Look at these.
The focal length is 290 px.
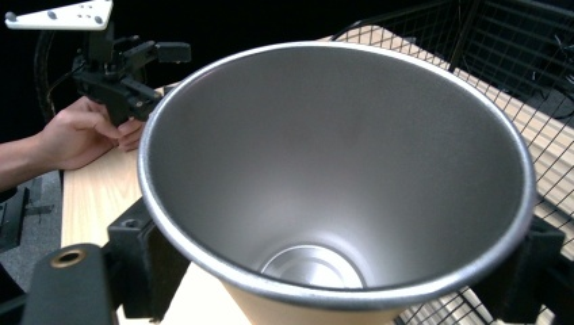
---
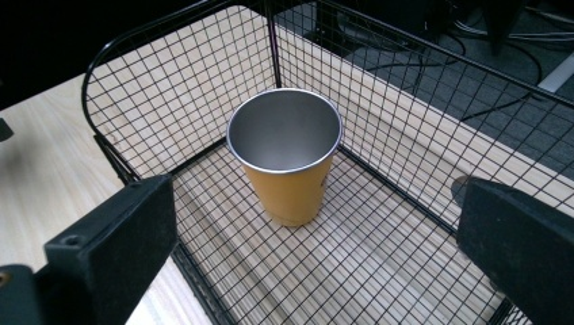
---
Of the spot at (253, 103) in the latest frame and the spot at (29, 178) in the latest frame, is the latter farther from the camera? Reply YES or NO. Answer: YES
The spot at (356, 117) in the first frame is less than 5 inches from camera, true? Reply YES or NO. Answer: YES
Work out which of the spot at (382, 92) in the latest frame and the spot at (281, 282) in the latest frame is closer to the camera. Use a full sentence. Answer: Of the spot at (382, 92) in the latest frame and the spot at (281, 282) in the latest frame, the one in front from the camera's view is the spot at (281, 282) in the latest frame.
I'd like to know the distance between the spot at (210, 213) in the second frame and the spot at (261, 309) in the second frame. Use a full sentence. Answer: The direct distance between the spot at (210, 213) in the second frame and the spot at (261, 309) in the second frame works out to 4.4 inches.
